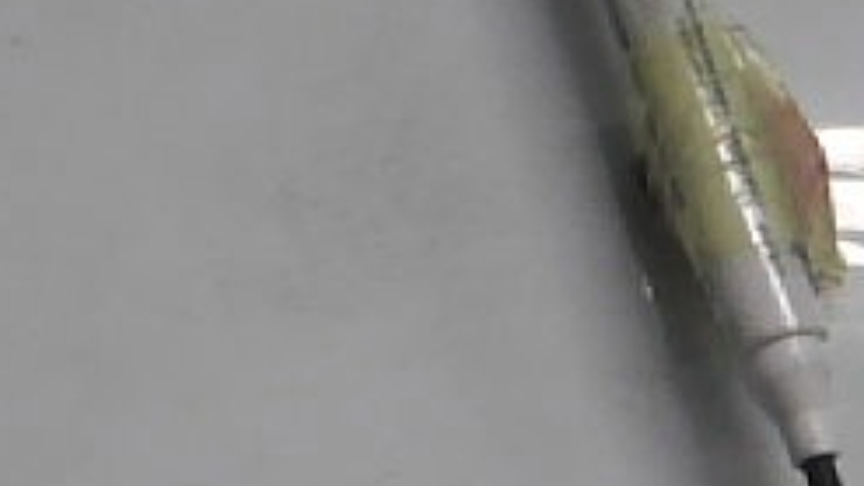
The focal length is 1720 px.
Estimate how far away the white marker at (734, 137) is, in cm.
27.6
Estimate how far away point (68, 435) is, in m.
0.286
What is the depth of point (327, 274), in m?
0.295
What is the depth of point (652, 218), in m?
0.294
